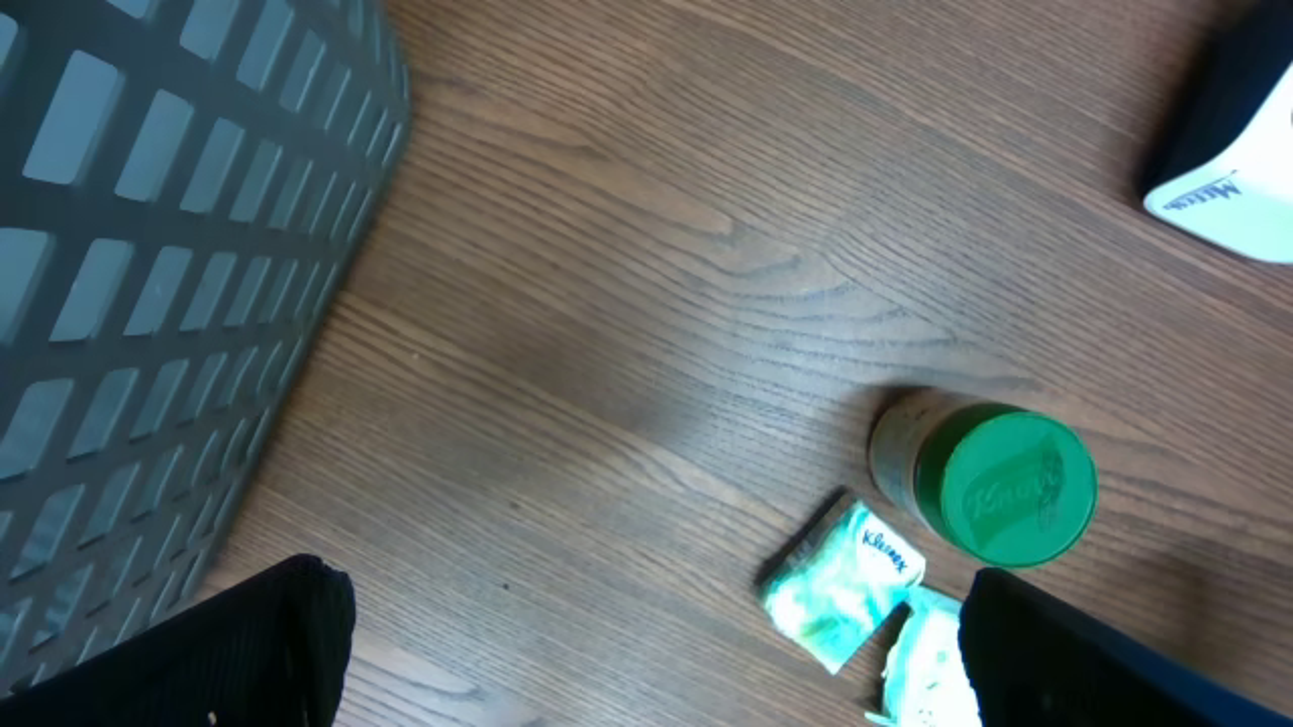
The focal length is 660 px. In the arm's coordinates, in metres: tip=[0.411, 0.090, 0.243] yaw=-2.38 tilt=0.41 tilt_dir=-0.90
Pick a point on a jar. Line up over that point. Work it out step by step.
Jar: at (980, 465)
Spot straight below the gripper: (628, 406)
Gap right in the picture ≈ 0.141 m
Gap up in the picture ≈ -0.013 m
Picture right, in the arm's axes = (cos(yaw), sin(yaw)) = (cos(-2.38), sin(-2.38)) = (-0.724, -0.690)
Picture up, in the arm's axes = (-sin(yaw), cos(yaw)) = (0.690, -0.724)
Move = gap right × picture right + gap up × picture up = 0.141 × (-0.724, -0.690) + (-0.013) × (0.690, -0.724) = (-0.111, -0.088) m
Target = tip + move = (0.411, 0.090) + (-0.111, -0.088) = (0.300, 0.002) m
Distance to move = √((-0.111)² + (-0.088)²) = 0.142 m
Lined up before the move (within 0.02 m)? 0.142 ≥ 0.02, so no
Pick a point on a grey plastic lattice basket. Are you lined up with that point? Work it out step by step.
Grey plastic lattice basket: at (205, 114)
Spot straight below the gripper: (628, 406)
Gap right in the picture ≈ -0.107 m
Gap up in the picture ≈ 0.092 m
Picture right, in the arm's axes = (cos(yaw), sin(yaw)) = (cos(-2.38), sin(-2.38)) = (-0.724, -0.690)
Picture up, in the arm's axes = (-sin(yaw), cos(yaw)) = (0.690, -0.724)
Move = gap right × picture right + gap up × picture up = -0.107 × (-0.724, -0.690) + 0.092 × (0.690, -0.724) = (0.141, 0.007) m
Target = tip + move = (0.411, 0.090) + (0.141, 0.007) = (0.552, 0.097) m
Distance to move = √(0.141² + 0.007²) = 0.141 m
Lined up (within 0.02 m)? 0.141 ≥ 0.02, so no
